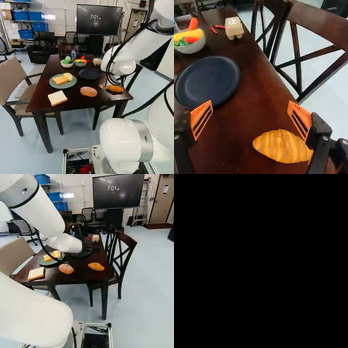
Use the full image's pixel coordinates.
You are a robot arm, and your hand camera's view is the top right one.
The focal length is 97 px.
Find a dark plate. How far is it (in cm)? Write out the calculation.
Pixel: (206, 81)
Edge pixels: (177, 99), (237, 65)
Span in the image = √((237 - 177)² + (99 - 65)²) = 69 px
Actual span ≈ 24.5 cm
Distance = focal length × actual span / span in the image = 97 × 24.5 / 69 = 34.4 cm
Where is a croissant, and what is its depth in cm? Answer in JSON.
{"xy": [281, 146], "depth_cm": 21.0}
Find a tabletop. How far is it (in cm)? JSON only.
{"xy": [254, 104], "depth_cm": 31.6}
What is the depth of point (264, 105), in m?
0.312
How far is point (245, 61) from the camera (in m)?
0.434
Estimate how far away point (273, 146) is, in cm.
21.3
